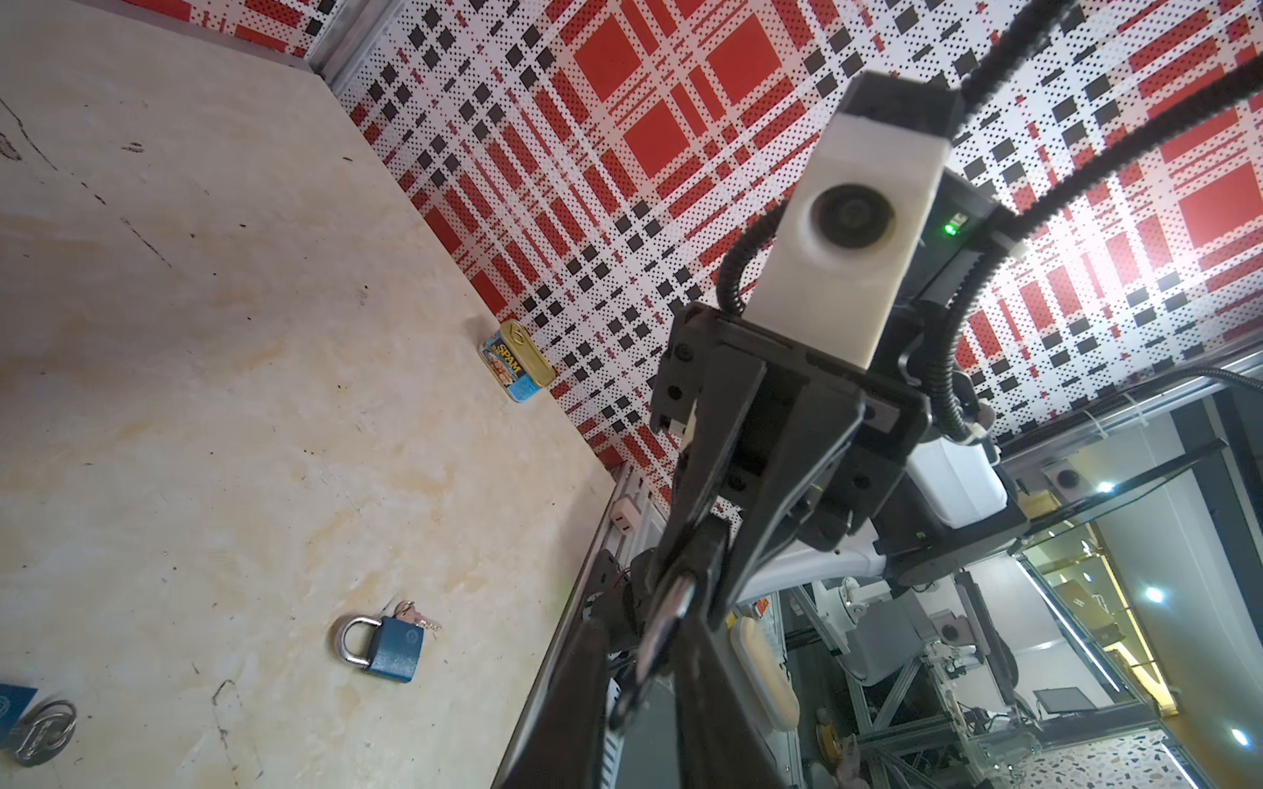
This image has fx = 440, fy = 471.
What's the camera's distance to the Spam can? about 60.6 cm
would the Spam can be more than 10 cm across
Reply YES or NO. NO
